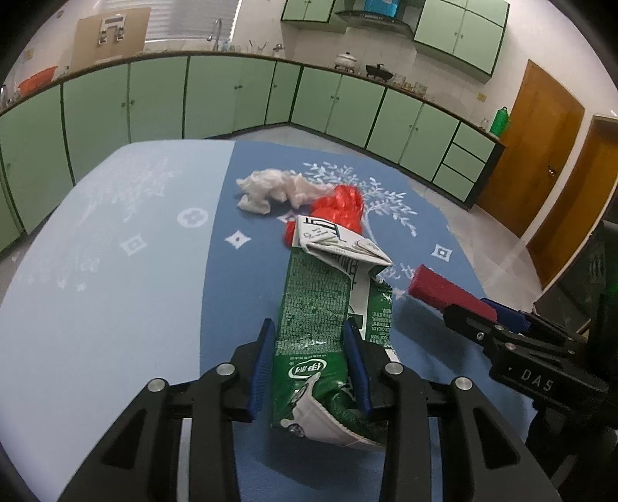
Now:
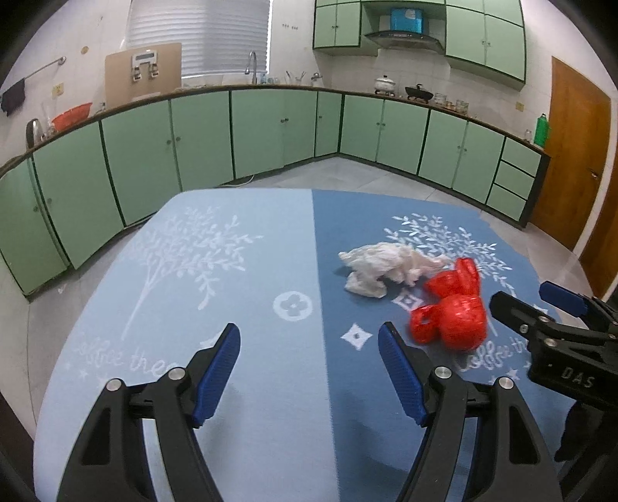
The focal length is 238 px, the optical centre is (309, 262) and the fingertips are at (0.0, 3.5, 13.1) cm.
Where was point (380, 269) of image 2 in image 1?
[262, 187]
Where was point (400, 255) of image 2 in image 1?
[282, 177]
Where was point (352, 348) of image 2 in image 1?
[232, 247]
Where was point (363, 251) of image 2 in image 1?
[252, 174]
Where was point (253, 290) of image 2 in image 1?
[165, 208]
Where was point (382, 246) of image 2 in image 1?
[268, 170]
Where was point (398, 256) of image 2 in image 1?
[280, 178]
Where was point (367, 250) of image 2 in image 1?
[254, 173]
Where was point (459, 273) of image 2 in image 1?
[337, 194]
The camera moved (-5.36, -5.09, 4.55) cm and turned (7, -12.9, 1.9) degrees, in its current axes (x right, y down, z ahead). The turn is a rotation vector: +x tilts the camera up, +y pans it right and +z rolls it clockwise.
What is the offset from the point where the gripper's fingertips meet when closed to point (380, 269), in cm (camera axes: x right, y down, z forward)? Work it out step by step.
Same point in image 1: (262, 187)
Lens distortion: too large to triangulate
Estimated depth ≈ 18.8 cm
Right of the camera ≈ 5.8 cm
Down from the camera ≈ 0.5 cm
From the fingertips = (right, down, depth) - fingertips = (5.8, 0.5, 18.8) - (0.0, 3.5, 13.1) = (5.8, -3.0, 5.7) cm
Between the fingers? no
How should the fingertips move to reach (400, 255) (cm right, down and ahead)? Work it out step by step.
Same point in image 1: (282, 177)
Lens distortion: too large to triangulate
Estimated depth ≈ 19.2 cm
Right of the camera ≈ 7.8 cm
Down from the camera ≈ -0.6 cm
From the fingertips = (right, down, depth) - fingertips = (7.8, -0.6, 19.2) - (0.0, 3.5, 13.1) = (7.8, -4.1, 6.1) cm
Between the fingers? no
